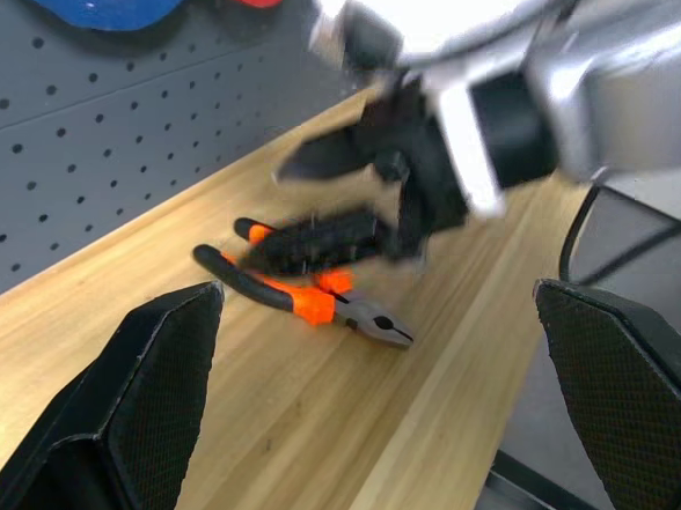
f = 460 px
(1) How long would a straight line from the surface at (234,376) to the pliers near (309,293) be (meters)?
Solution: The distance is about 0.069 m.
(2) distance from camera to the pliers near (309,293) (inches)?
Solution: 11.5 in from the camera.
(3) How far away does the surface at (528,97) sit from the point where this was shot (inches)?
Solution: The depth is 7.2 in.
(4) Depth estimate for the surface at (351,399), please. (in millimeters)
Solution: Looks like 267 mm.
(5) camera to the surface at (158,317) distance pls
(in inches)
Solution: About 3.0 in.
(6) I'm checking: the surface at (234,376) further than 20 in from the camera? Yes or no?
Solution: no
